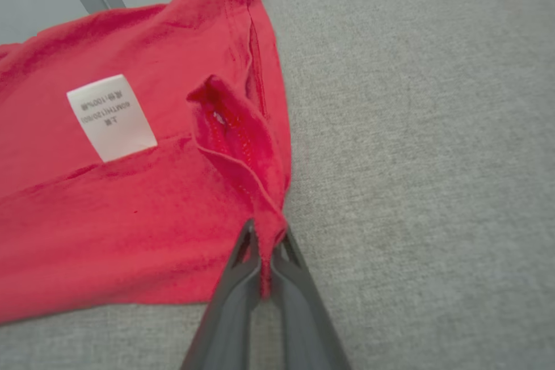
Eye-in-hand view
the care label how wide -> 2.6 cm
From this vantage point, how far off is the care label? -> 12.1 cm
